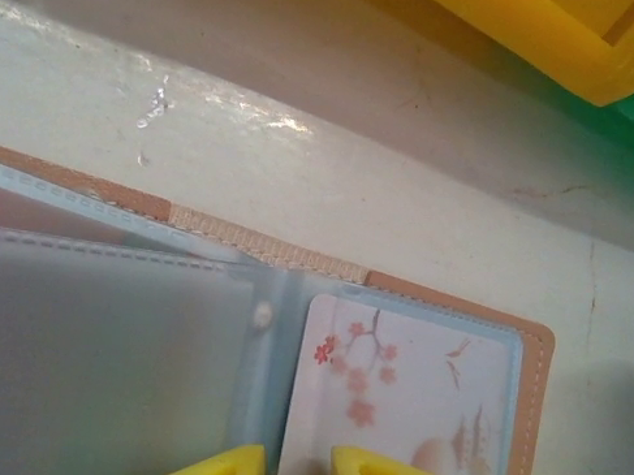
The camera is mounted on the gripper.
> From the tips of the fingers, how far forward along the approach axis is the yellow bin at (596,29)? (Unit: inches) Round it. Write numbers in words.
two inches
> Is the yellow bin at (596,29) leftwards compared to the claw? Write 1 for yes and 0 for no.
0
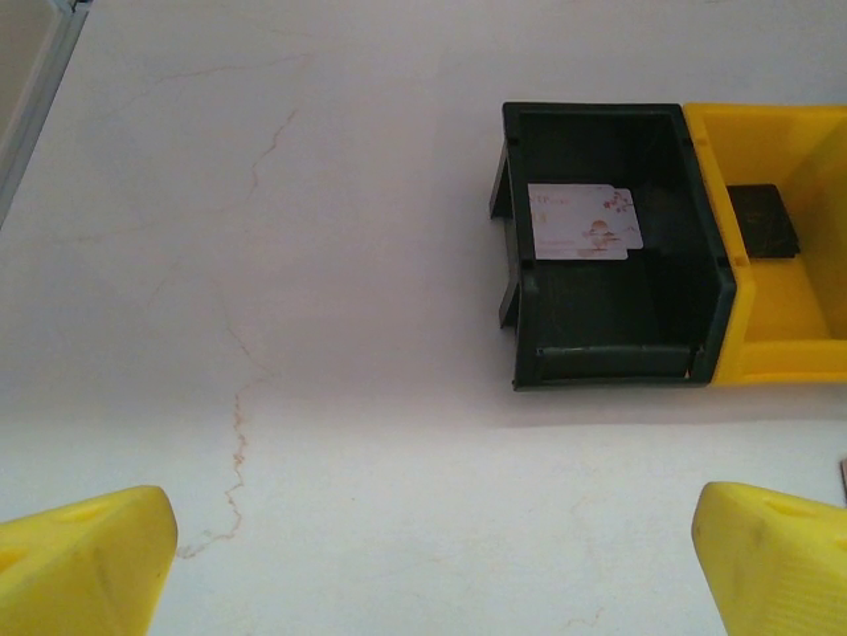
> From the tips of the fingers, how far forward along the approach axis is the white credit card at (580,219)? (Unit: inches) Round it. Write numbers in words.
twelve inches
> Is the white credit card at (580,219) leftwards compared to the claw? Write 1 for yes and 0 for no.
0
